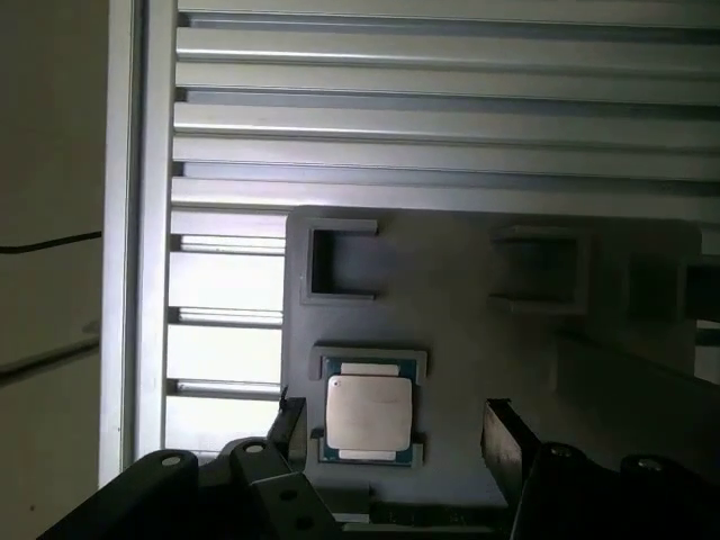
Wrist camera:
### Farther one, the spot at pixel (72,305) or the spot at pixel (556,434)?
spot at pixel (72,305)

### Please report the distance between the lens and the cpu seen at (368,411). Measure in meters. Leave out the unit.
0.220

### What's the straight distance from the spot at pixel (368,388) over to the cpu seen at (368,411)? Measure in meters. Leave out the unit.
0.011

### Which has the lower depth value, the spot at pixel (505,52) or the spot at pixel (673,394)?
spot at pixel (673,394)

### I need to know if the spot at pixel (368,388) is closer than 0.12 m to the camera.
no

### If you stretched a string from the spot at pixel (673,394) straight to the spot at pixel (505,52), how long would it be? Measure in meters. Leave out the unit.
0.182

